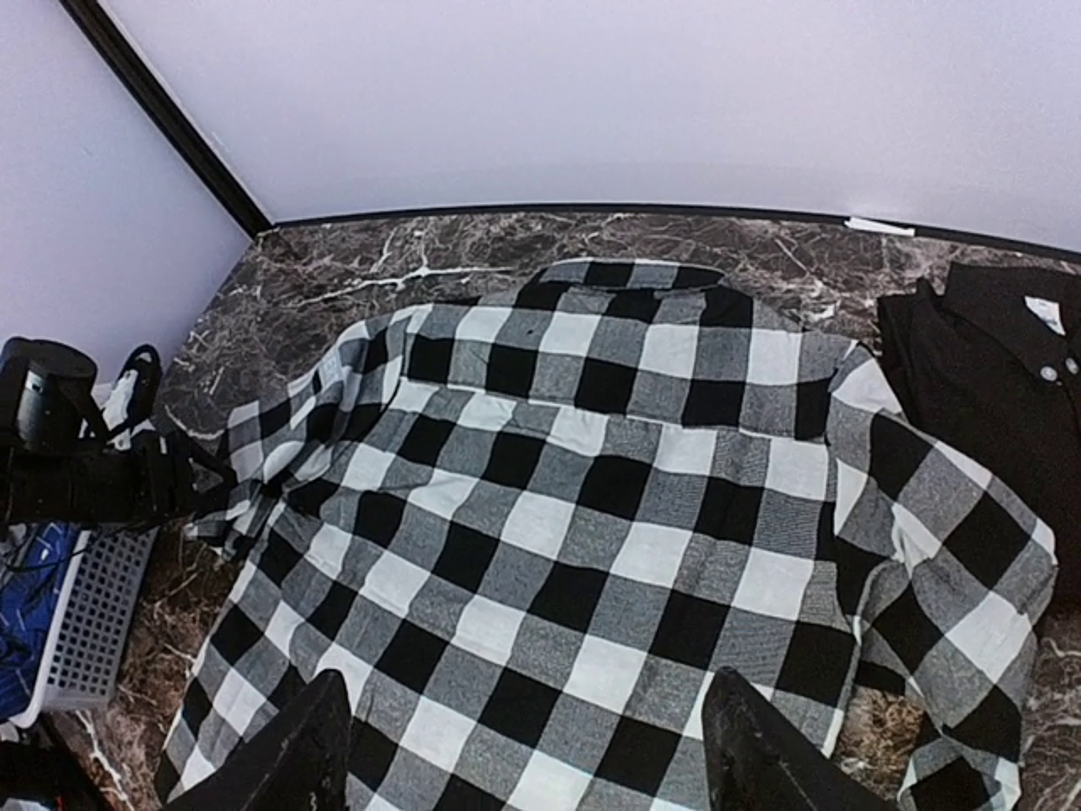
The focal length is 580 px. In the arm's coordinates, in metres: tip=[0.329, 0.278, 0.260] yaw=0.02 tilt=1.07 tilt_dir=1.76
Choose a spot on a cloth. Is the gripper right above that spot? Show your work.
Cloth: pixel (546, 502)
Going straight down, the gripper lands at: (658, 732)
Offset right in the picture ≈ -0.060 m
Offset up in the picture ≈ 0.152 m
Picture right, in the arm's axes = (cos(yaw), sin(yaw)) = (cos(0.02), sin(0.02)) = (1.000, 0.020)
Picture up, in the arm's axes = (-sin(yaw), cos(yaw)) = (-0.020, 1.000)
Move = offset right × picture right + offset up × picture up = -0.060 × (1.000, 0.020) + 0.152 × (-0.020, 1.000) = (-0.063, 0.151) m
Target = tip + move = (0.329, 0.278) + (-0.063, 0.151) = (0.266, 0.429) m
Length of the move = √((-0.063)² + 0.151²) = 0.164 m
Lined up (within 0.02 m)? 0.164 ≥ 0.02, so no
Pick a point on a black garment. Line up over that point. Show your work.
Black garment: pixel (982, 372)
Going straight down, the gripper lands at: (658, 732)
Offset right in the picture ≈ 0.240 m
Offset up in the picture ≈ 0.169 m
Picture right, in the arm's axes = (cos(yaw), sin(yaw)) = (cos(0.02), sin(0.02)) = (1.000, 0.020)
Picture up, in the arm's axes = (-sin(yaw), cos(yaw)) = (-0.020, 1.000)
Move = offset right × picture right + offset up × picture up = 0.240 × (1.000, 0.020) + 0.169 × (-0.020, 1.000) = (0.237, 0.174) m
Target = tip + move = (0.329, 0.278) + (0.237, 0.174) = (0.566, 0.452) m
Length of the move = √(0.237² + 0.174²) = 0.294 m
Lined up before the move (within 0.02 m)? 0.294 ≥ 0.02, so no
